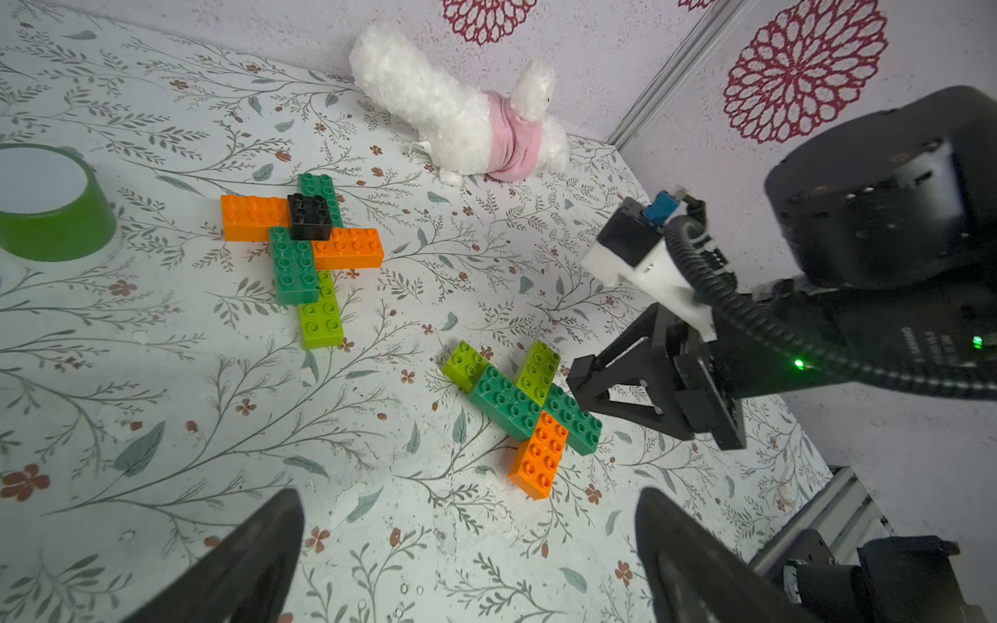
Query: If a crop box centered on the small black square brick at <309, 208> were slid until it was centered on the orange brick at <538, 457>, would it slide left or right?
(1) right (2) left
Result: 1
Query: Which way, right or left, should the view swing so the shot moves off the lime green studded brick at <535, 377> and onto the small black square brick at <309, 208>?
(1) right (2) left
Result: 2
